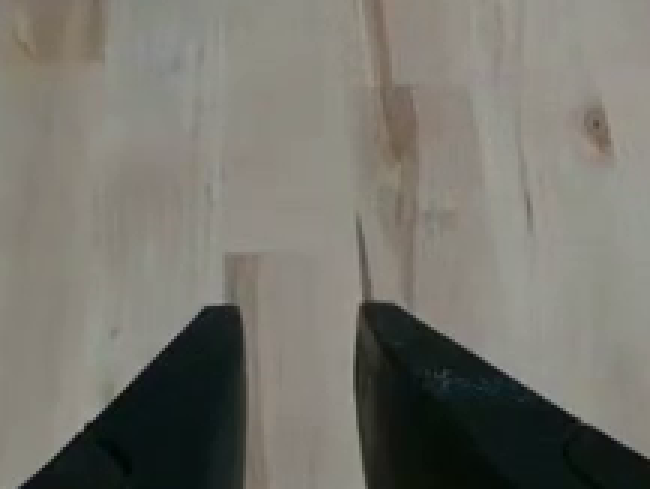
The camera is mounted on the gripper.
The direct distance between the surface at <307, 373> and the surface at <178, 448> works out to 23 cm.
The real-world distance between the surface at <537, 478> and the surface at <507, 301> is approximately 25 cm.
The camera is separated from the surface at <307, 373> by 30 cm.
